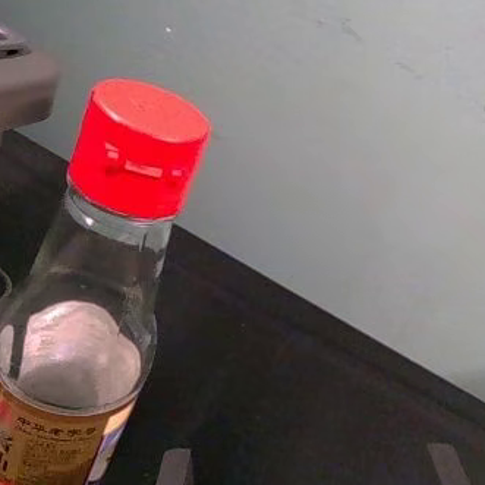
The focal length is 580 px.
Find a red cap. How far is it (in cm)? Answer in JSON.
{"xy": [144, 135], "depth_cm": 12.9}
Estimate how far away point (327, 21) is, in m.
0.621
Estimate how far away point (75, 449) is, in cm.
17.3
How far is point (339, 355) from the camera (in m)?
0.401
